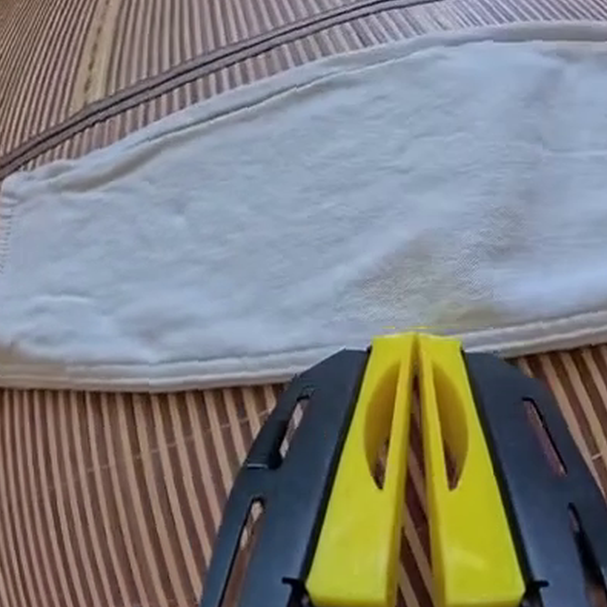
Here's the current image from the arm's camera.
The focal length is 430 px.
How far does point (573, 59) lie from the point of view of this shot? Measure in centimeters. around 29.3 centimetres
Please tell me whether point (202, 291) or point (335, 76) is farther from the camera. point (335, 76)
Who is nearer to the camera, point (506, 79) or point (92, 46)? point (506, 79)
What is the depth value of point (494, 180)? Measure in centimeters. around 26.0 centimetres
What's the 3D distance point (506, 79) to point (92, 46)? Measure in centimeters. around 48.5 centimetres
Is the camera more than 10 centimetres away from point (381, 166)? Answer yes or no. yes
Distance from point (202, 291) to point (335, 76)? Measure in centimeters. around 20.5 centimetres
